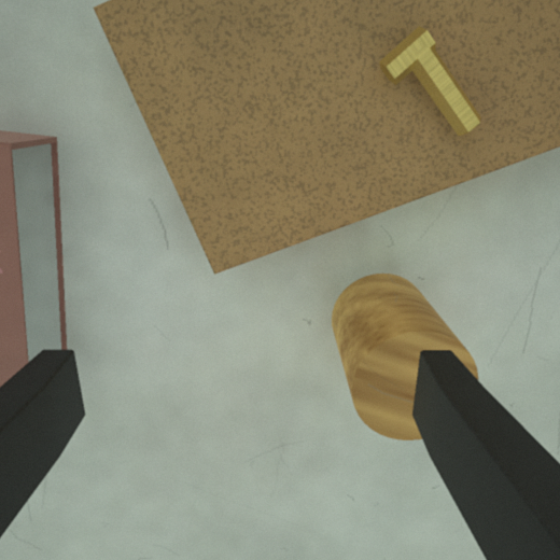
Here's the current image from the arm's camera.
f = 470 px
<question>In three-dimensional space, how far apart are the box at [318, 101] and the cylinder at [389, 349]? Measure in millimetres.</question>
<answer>It comes to 83 millimetres.</answer>
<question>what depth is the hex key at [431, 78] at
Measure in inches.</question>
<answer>Roughly 5.6 inches.</answer>
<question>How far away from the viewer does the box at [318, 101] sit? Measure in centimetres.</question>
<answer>It's roughly 15.1 centimetres from the lens.</answer>
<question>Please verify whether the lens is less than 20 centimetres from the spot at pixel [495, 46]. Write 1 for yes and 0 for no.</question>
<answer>1</answer>
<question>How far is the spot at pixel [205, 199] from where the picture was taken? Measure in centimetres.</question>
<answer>Estimated at 16.1 centimetres.</answer>
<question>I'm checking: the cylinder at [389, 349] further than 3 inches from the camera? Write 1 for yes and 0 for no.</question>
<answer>1</answer>
